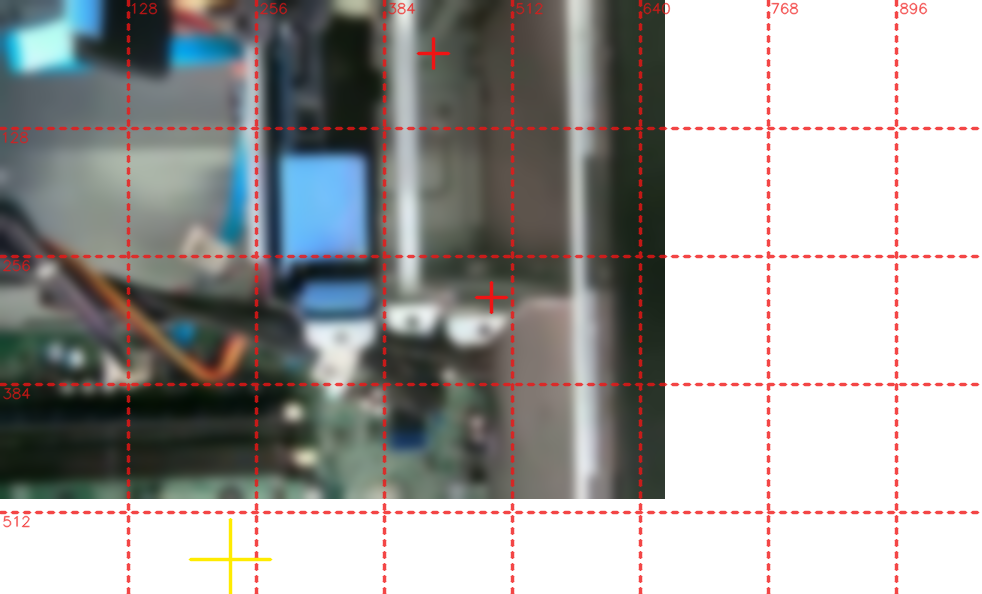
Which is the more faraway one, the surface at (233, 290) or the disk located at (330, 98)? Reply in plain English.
For the surface at (233, 290) versus the disk located at (330, 98), the deeper object is the surface at (233, 290).
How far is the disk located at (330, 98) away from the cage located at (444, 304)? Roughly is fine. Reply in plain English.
The vector from the disk located at (330, 98) to the cage located at (444, 304) has a length of 63 mm.
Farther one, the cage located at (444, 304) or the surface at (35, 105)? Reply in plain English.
Comparing the surface at (35, 105) and the cage located at (444, 304), the more distant object is the surface at (35, 105).
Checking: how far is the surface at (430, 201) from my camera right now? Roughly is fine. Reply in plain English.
The depth at the surface at (430, 201) is 318 mm.
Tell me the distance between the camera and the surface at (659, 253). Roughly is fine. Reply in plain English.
The camera's distance to the surface at (659, 253) comes out to 149 mm.
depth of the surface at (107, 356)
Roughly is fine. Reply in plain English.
Measured from the camera, the surface at (107, 356) is 272 mm away.
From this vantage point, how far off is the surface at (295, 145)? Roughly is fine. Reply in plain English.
Relative to the camera, the surface at (295, 145) sits at a depth of 167 mm.
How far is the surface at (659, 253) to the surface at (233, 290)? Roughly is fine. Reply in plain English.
The surface at (659, 253) and the surface at (233, 290) are 166 mm apart.
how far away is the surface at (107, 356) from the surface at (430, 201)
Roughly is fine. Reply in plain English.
From the surface at (430, 201) to the surface at (107, 356) it is 162 mm.
